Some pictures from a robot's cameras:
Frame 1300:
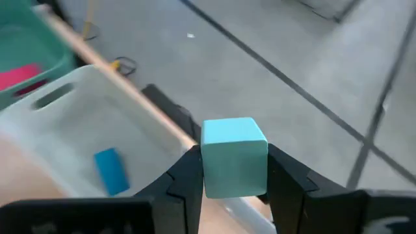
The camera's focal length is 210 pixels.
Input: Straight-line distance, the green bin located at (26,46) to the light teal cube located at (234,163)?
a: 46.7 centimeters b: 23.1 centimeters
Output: a
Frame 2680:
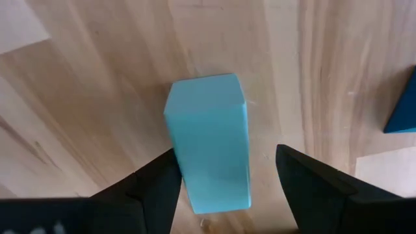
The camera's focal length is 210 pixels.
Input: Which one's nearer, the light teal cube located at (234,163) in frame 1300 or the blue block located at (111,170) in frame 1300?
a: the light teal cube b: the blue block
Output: a
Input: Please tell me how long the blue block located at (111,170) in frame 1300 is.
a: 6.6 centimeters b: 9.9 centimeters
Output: a
